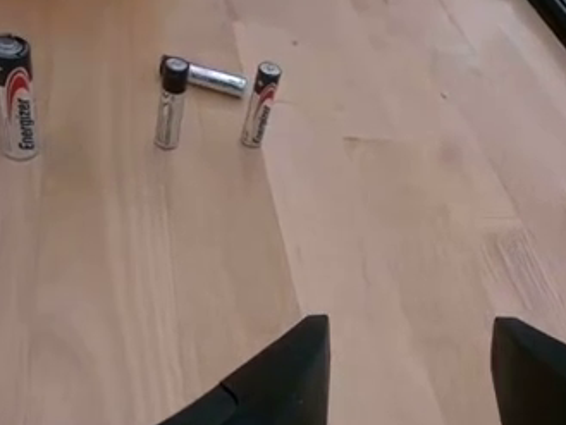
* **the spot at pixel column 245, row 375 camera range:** 7.8cm
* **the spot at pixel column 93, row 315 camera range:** 19.3cm
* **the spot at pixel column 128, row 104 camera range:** 26.5cm
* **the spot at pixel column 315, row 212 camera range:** 24.7cm
